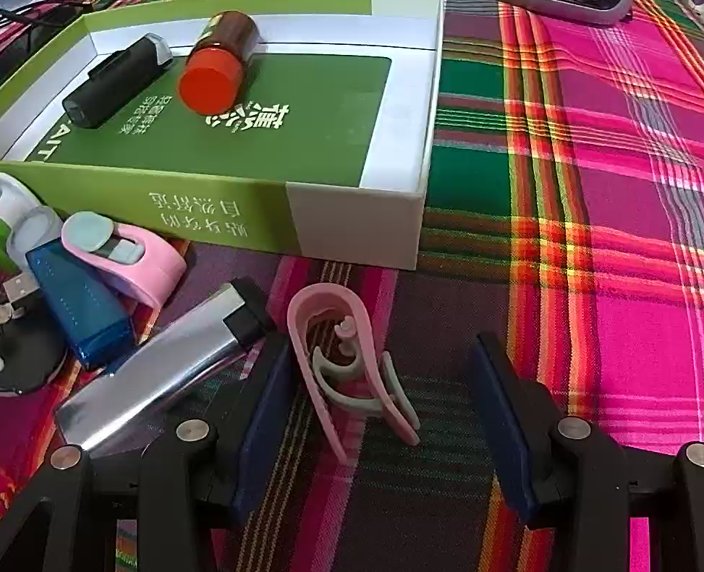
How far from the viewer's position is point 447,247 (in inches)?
5.78

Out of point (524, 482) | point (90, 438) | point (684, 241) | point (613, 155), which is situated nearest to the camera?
point (524, 482)

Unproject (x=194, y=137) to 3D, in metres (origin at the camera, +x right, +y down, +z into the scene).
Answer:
(-0.072, -0.065, 0.184)

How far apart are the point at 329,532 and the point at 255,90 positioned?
191mm

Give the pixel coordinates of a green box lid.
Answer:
[208,210]

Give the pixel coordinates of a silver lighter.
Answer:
(165,377)

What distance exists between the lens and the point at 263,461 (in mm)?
85

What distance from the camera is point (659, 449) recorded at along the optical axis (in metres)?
0.10

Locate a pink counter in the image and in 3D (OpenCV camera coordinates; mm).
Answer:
(129, 254), at (-72, -9, 132)

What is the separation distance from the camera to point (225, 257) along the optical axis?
15.0cm

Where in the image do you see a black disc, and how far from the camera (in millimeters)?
(13, 351), 114 millimeters

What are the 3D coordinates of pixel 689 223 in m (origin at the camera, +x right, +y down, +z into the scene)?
(0.139, -0.021, 0.145)

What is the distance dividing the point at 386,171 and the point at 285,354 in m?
0.09

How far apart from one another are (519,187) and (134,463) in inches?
6.07

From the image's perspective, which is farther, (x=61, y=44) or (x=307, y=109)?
(x=61, y=44)

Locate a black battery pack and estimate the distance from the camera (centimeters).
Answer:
[118, 91], 19.3 centimeters

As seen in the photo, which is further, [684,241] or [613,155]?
[613,155]

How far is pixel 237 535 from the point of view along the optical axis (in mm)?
103

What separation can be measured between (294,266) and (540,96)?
0.15 metres

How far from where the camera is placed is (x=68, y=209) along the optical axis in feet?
0.49

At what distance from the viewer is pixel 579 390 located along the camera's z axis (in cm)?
11.7

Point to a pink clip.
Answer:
(342, 362)

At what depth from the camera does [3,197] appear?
14.2cm
